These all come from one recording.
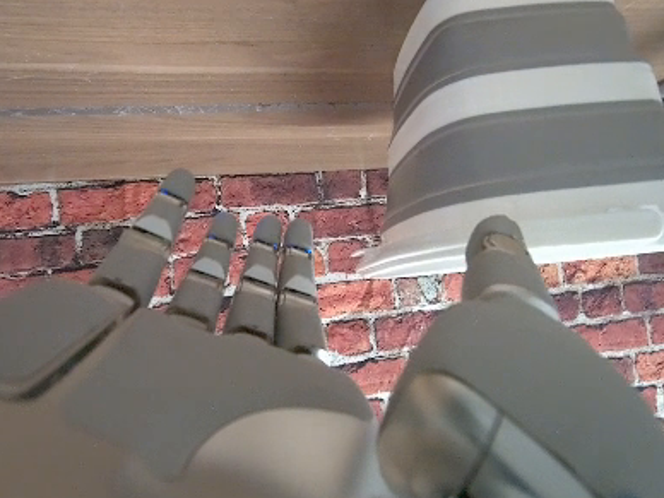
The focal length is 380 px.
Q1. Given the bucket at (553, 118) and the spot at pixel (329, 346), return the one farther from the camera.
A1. spot at pixel (329, 346)

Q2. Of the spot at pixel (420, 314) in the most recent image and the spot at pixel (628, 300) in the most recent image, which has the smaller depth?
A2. spot at pixel (420, 314) in the most recent image

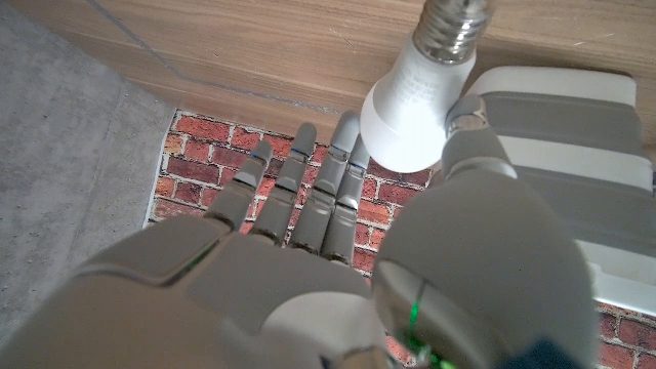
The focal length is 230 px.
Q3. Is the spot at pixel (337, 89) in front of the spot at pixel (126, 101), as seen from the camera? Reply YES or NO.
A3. YES

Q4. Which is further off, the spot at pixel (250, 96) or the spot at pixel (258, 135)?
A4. spot at pixel (258, 135)

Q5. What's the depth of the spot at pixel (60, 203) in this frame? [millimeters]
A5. 534

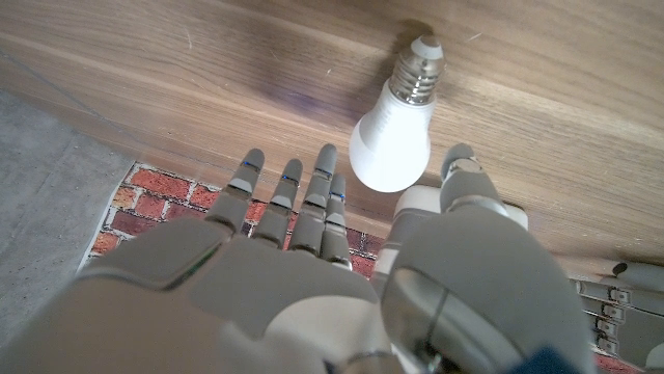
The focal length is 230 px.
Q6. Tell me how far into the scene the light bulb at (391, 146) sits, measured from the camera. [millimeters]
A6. 146

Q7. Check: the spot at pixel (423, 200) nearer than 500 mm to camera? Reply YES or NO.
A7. YES

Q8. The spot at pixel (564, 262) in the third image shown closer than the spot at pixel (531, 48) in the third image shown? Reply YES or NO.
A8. NO

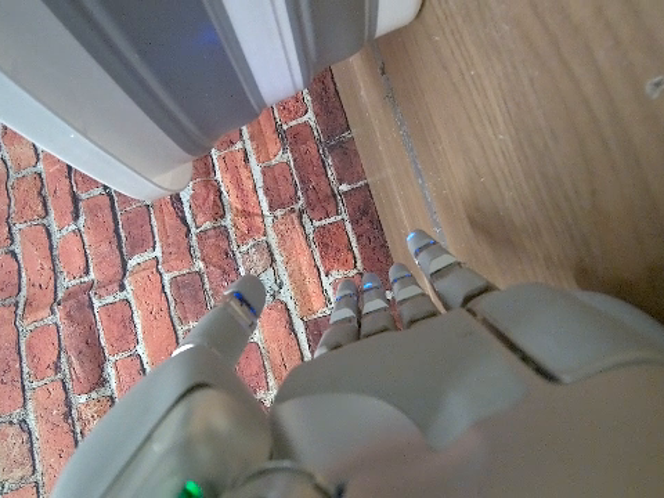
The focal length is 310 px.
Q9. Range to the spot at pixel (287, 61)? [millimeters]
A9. 171

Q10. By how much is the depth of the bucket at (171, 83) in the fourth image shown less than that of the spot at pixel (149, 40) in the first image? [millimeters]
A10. 161

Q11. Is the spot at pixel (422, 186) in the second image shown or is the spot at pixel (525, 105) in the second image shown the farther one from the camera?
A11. spot at pixel (422, 186) in the second image shown

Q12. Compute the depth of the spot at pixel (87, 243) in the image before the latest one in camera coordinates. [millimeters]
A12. 691

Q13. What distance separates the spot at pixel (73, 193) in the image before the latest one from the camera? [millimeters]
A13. 619

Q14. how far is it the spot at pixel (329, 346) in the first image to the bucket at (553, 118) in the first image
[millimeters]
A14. 549

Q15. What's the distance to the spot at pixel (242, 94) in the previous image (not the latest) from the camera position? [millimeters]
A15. 223

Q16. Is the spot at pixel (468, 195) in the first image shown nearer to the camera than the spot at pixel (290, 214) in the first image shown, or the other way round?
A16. spot at pixel (468, 195) in the first image shown

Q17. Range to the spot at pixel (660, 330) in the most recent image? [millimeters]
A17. 95

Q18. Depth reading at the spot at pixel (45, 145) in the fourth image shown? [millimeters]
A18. 131

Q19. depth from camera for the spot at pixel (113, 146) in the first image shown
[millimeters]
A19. 500

